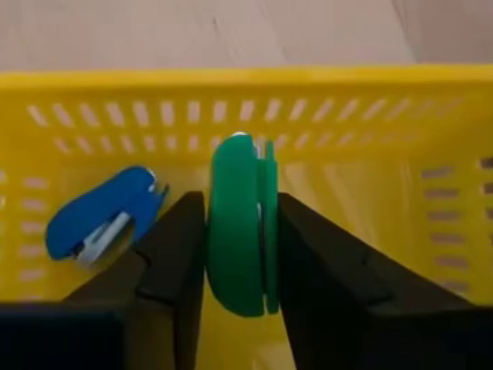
Passing an item from the spot of the slim green stapler @ (239, 222) to the spot of the blue stapler @ (102, 215), which image direction does it move: left or right?
Options: left | right
=> left
If a cloth were dragged sideways across the view toward the left, which would be the final one it met, the blue stapler @ (102, 215) or the slim green stapler @ (239, 222)?
Options: the blue stapler | the slim green stapler
=> the blue stapler
